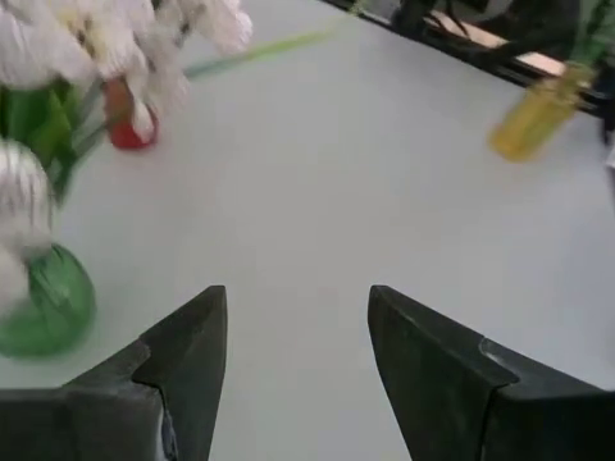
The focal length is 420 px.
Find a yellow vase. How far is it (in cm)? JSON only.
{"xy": [545, 109], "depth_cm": 52.0}
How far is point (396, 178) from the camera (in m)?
0.499
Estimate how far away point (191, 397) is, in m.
0.072
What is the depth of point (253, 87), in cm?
54.2
